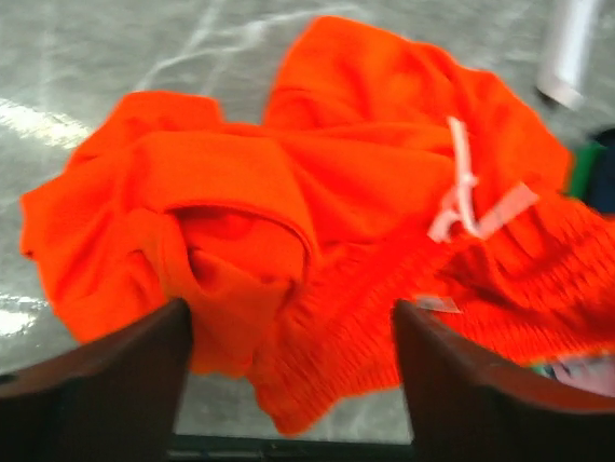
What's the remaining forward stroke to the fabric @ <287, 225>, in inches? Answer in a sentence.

Looking down the gripper's axis, the fingertips are behind the fabric @ <287, 225> by 2.1 in.

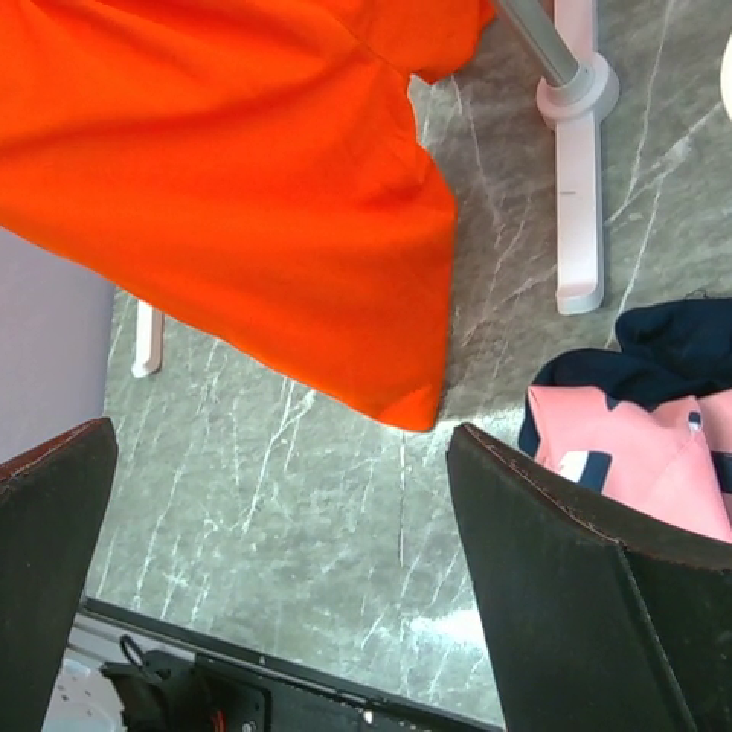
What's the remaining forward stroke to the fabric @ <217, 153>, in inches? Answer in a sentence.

Looking down the gripper's axis, the fingertips are behind the fabric @ <217, 153> by 9.1 in.

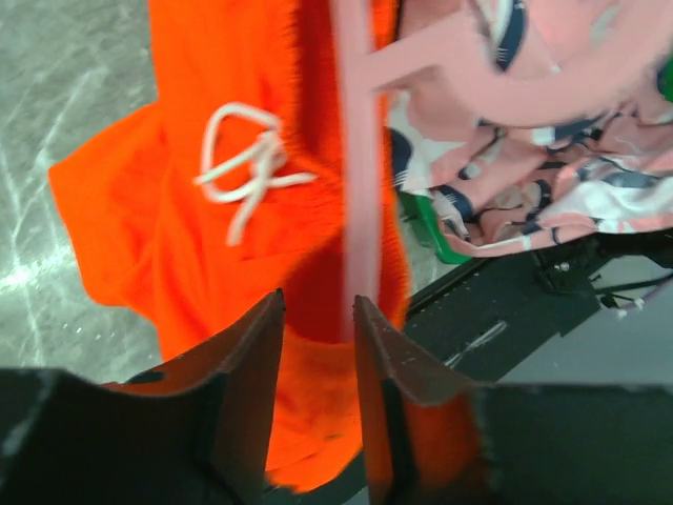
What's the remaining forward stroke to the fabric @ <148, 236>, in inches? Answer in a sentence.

Looking down the gripper's axis, the fingertips are behind the fabric @ <148, 236> by 5.7 in.

